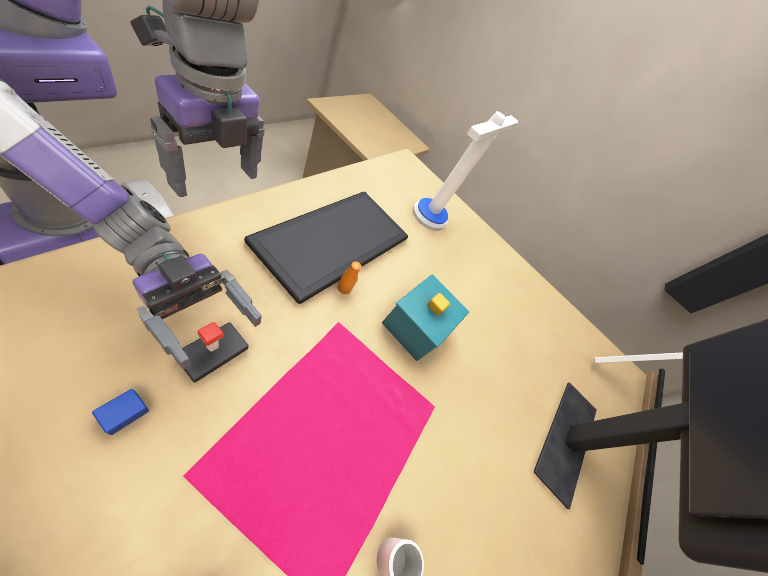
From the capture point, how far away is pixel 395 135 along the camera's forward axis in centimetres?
171.5

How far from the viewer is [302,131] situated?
2.22 metres

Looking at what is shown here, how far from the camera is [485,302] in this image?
2.918ft

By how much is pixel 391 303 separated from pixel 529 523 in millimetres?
527

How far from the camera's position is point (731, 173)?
1170mm

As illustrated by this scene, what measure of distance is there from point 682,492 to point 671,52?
4.910 feet

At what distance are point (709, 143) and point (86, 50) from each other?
1938 mm

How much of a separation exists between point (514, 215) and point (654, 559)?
5.233ft

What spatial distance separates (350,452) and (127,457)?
1.072 ft

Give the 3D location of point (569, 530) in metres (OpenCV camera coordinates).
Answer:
(0.381, 0.498, 0.622)

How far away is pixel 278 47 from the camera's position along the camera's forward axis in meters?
1.76

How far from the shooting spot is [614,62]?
1232mm

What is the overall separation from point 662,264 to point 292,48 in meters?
2.33

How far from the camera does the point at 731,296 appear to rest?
1.28 meters

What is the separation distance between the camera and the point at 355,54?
1.94m

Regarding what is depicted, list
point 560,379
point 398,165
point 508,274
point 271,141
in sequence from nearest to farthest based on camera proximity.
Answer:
point 560,379 → point 508,274 → point 398,165 → point 271,141

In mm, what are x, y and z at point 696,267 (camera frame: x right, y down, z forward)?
(1406, -92, 1362)

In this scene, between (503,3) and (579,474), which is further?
(503,3)

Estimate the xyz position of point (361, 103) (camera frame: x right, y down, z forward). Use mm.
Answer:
(-131, -1071, 1758)

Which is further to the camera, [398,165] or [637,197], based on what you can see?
[637,197]

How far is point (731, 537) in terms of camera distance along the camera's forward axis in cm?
37.5

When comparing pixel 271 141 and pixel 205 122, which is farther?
pixel 271 141

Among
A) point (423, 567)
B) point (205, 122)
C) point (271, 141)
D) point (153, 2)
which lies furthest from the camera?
point (271, 141)
